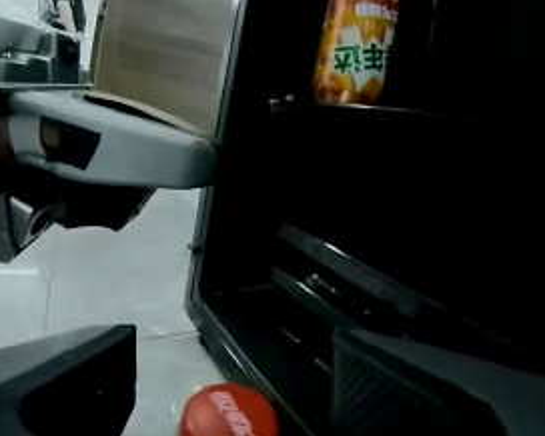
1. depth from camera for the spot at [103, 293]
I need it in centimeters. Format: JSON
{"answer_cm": 35.8}
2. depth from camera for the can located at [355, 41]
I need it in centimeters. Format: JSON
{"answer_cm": 21.1}
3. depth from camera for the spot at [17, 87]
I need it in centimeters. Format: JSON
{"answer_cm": 10.0}
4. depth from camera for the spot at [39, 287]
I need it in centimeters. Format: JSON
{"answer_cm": 32.3}
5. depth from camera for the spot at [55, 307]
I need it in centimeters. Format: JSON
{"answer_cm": 30.2}
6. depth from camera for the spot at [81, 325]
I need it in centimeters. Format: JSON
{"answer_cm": 29.3}
